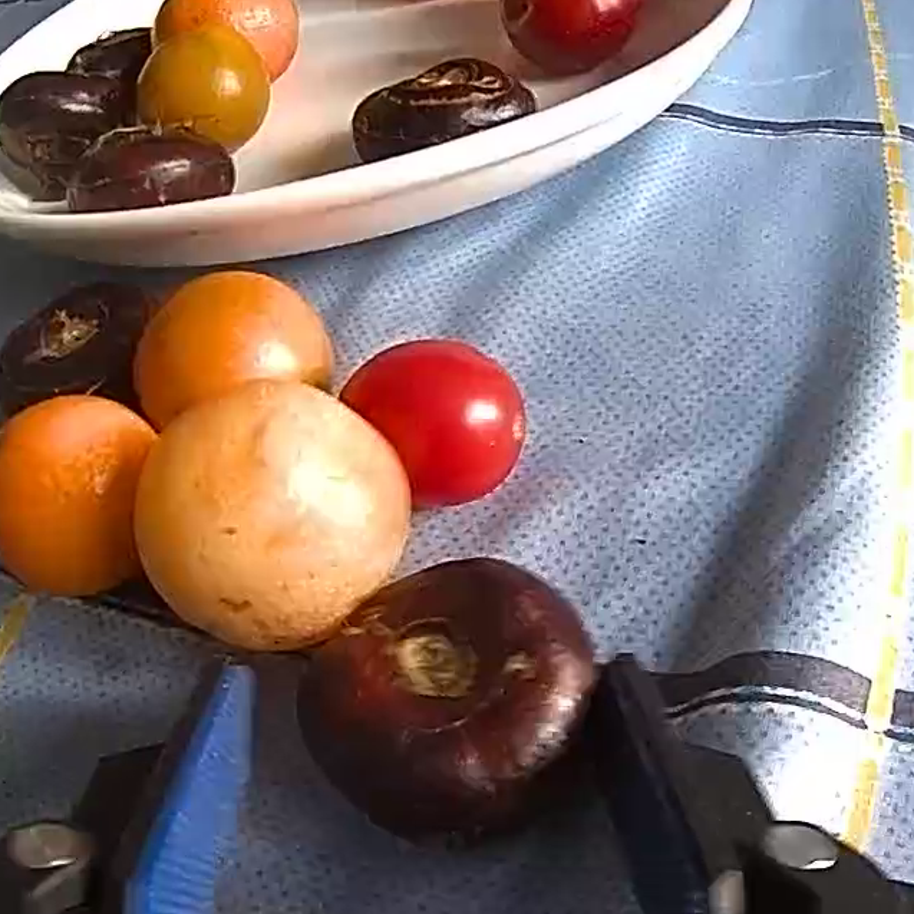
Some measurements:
If this photo were turned upside down, which would then appear lower in it: the round chestnut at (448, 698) or the red fruit at (439, 401)?
=> the red fruit
With y growing downward, would a filter keeping objects whose y is greater than the y of the red fruit at (439, 401) keep the round chestnut?
=> yes
